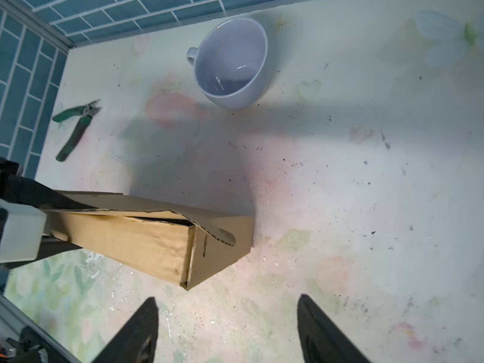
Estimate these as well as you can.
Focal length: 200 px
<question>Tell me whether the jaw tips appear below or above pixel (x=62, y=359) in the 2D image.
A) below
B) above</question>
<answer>B) above</answer>
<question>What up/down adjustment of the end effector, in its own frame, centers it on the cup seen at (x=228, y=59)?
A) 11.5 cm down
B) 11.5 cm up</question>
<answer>B) 11.5 cm up</answer>
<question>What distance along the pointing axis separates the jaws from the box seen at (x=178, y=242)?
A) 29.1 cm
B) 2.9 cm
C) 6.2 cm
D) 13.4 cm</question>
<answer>C) 6.2 cm</answer>
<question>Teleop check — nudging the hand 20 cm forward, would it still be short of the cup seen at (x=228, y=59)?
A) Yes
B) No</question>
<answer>A) Yes</answer>
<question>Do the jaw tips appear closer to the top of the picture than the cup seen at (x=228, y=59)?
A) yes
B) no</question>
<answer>B) no</answer>
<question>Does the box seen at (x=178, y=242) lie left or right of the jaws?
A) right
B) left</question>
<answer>B) left</answer>
